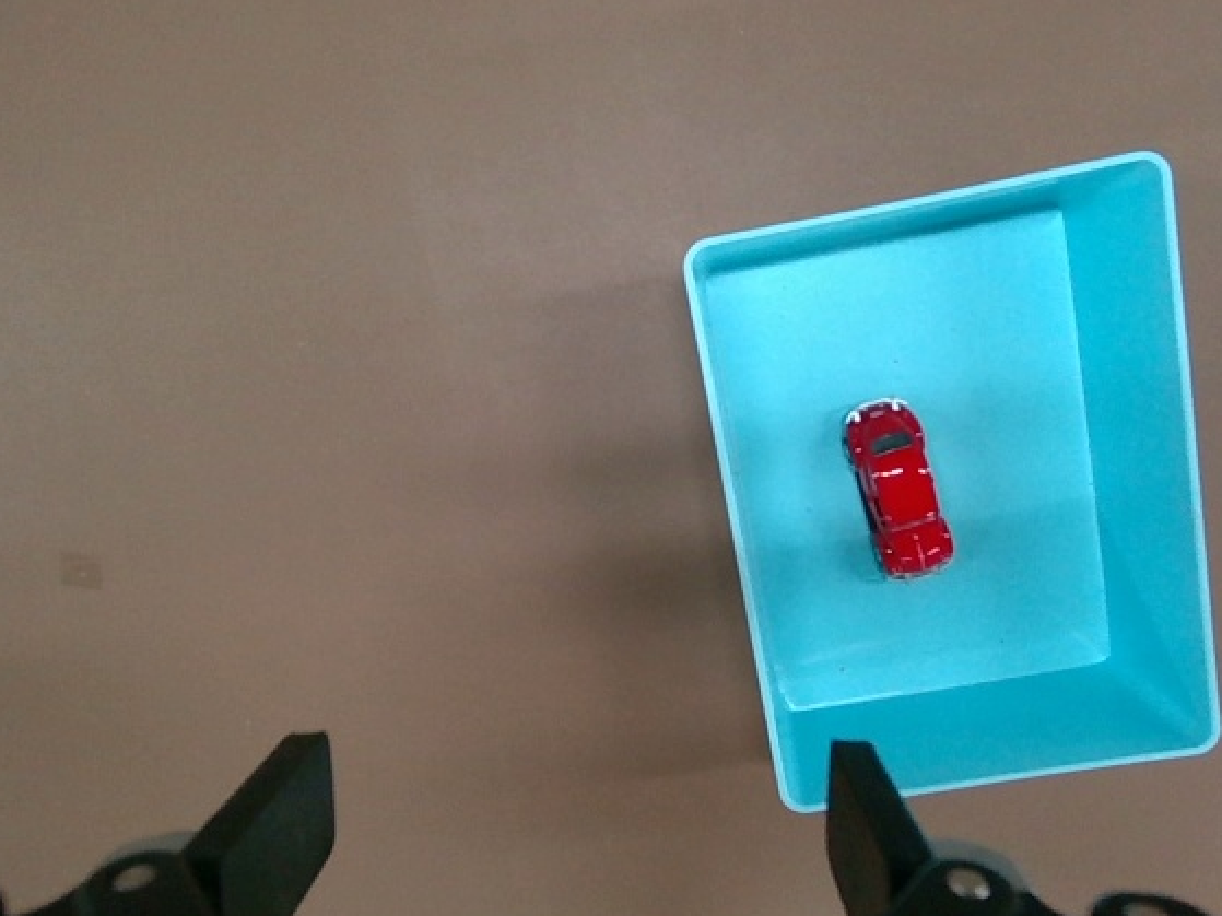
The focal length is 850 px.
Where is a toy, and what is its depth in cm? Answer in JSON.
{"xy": [899, 486], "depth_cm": 50.2}
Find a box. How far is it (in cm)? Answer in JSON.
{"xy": [1140, 429], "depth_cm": 47.0}
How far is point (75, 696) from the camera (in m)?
0.599
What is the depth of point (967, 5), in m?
0.493
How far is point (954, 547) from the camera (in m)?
0.545
